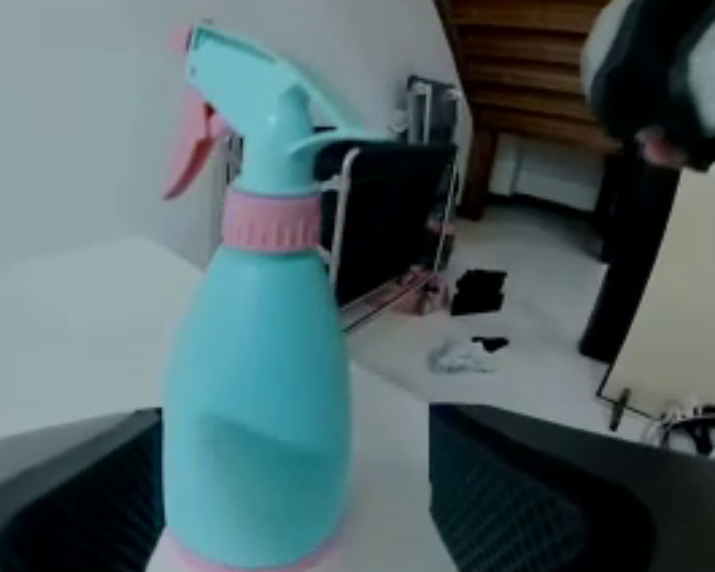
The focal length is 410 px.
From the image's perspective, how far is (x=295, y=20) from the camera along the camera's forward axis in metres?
1.298

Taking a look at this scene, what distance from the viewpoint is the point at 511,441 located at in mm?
76

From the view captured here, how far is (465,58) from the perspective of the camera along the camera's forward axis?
2.582 metres

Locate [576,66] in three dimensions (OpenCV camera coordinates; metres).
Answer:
(1.430, -1.323, 2.220)

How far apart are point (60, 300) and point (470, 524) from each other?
32.6 cm

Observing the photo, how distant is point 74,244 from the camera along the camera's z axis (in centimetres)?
97.0

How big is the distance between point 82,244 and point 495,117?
3061 mm

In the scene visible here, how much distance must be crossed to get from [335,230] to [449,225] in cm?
88.5

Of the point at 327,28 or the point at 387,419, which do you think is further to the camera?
the point at 327,28

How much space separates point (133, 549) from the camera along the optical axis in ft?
0.234

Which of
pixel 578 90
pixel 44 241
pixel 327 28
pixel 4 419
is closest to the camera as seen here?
pixel 4 419

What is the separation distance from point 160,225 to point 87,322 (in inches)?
41.03

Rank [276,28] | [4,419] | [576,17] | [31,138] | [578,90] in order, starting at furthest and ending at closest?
[578,90], [576,17], [276,28], [31,138], [4,419]

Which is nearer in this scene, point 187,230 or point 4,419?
point 4,419

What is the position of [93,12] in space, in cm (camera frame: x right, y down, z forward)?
(-65.5, -67.5, 73.6)

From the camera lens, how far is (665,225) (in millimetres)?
1212

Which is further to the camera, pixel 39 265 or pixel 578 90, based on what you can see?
pixel 578 90

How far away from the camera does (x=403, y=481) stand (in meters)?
0.211

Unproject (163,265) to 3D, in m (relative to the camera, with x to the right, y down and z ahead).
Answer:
(-0.188, -0.016, 0.367)

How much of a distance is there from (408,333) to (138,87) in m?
1.418

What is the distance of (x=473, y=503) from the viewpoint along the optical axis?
0.277 feet

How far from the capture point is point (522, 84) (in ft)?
8.318

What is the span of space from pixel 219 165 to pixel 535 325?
64.65 inches
